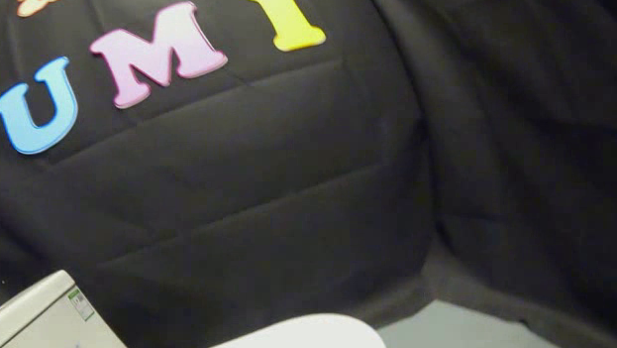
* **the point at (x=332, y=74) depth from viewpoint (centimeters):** 92.2
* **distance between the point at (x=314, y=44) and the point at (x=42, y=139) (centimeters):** 89.2
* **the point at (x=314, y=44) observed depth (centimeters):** 91.2
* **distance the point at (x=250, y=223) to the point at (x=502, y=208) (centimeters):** 74.3
